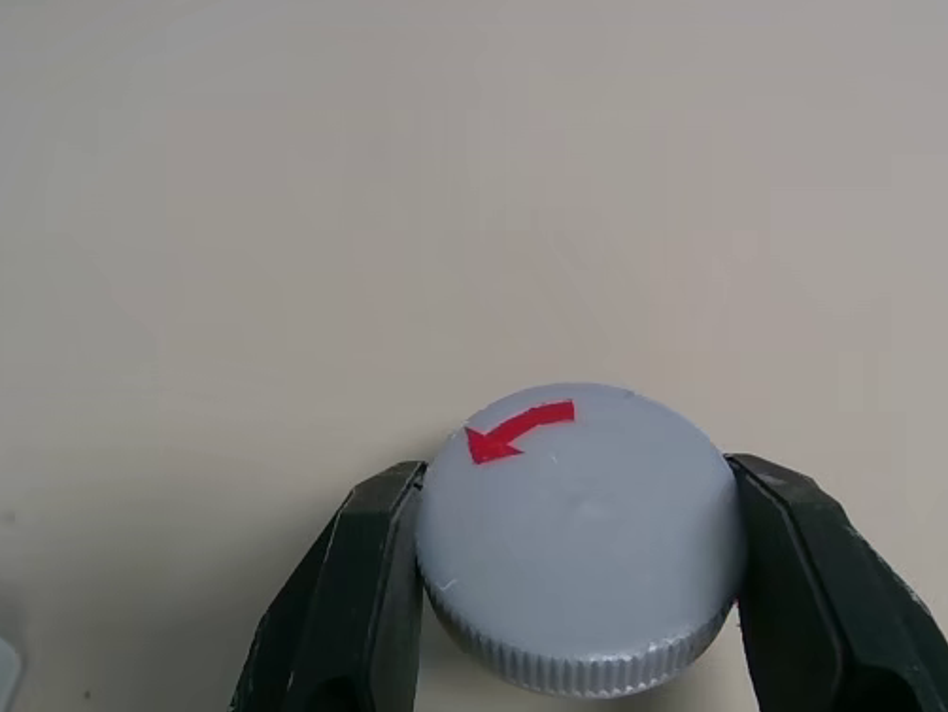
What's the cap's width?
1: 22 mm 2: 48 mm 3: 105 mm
2
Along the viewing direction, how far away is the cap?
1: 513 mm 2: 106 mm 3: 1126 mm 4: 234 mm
2
